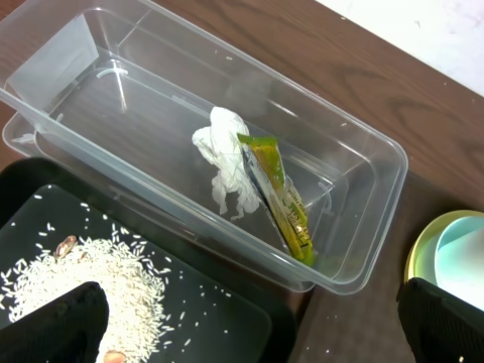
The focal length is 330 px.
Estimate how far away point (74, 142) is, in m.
0.228
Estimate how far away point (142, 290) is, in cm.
28.5
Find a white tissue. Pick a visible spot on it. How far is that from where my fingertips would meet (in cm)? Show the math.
Where the fingertips would meet: at (247, 298), depth ~ 9.5 cm
White tissue: at (215, 140), depth ~ 31.1 cm
Forward = object depth - fingertip depth = 31.1 - 9.5 = 21.6 cm
Right of the fingertips ~ -3.2 cm
Down from the fingertips ~ -7.3 cm
Straight-line distance = sqrt(forward**2 + right**2 + down**2) = sqrt(21.6**2 + (-3.2)**2 + (-7.3)**2) = 23.0 cm
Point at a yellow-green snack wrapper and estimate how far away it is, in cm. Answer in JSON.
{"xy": [262, 159], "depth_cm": 30.7}
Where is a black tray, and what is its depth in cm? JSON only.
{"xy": [249, 314], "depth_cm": 29.7}
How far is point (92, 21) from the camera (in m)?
0.304
